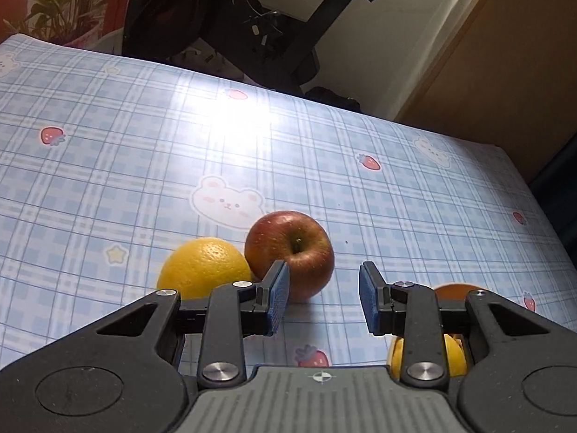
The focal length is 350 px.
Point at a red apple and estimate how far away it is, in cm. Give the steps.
Pixel: (292, 237)
Endpoints: (251, 227), (330, 278)
Size in the image = sqrt((330 - 251)^2 + (278 - 227)^2) = 94 px
True size ≈ 6.2 cm
Distance = focal length * true size / size in the image = 350 * 6.2 / 94 = 23.1 cm
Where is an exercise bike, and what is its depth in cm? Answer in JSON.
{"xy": [176, 6], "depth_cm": 90.7}
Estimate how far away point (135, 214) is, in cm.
24.0
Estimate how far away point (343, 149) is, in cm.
40.5
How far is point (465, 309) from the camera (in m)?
0.087
